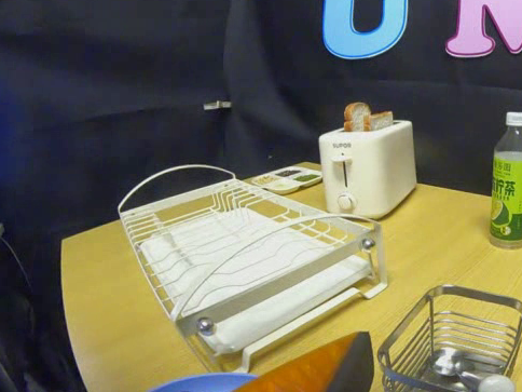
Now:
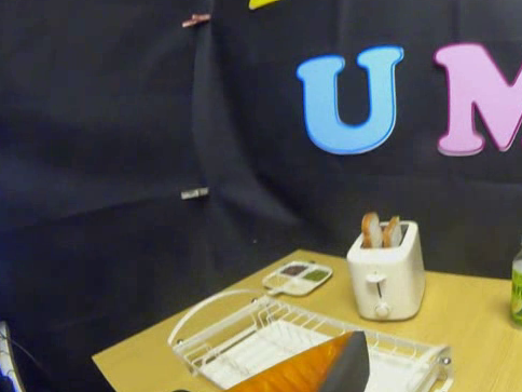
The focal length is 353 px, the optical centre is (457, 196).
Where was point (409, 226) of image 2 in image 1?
[401, 122]
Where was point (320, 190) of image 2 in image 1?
[330, 98]
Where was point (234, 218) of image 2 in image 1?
[252, 132]
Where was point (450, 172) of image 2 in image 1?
[459, 76]
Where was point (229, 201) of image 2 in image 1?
[249, 115]
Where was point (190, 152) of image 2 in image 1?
[218, 69]
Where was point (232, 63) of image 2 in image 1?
out of view
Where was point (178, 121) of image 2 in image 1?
[210, 41]
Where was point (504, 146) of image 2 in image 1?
[515, 48]
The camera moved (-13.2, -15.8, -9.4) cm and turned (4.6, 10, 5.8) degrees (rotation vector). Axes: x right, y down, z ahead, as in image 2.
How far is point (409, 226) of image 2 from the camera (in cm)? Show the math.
Same point in image 1: (401, 122)
Lens distortion: too large to triangulate
Depth by eye ≈ 73.3 cm
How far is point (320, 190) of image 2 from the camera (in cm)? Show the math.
Same point in image 1: (330, 98)
Lens distortion: too large to triangulate
Depth by eye ≈ 89.1 cm
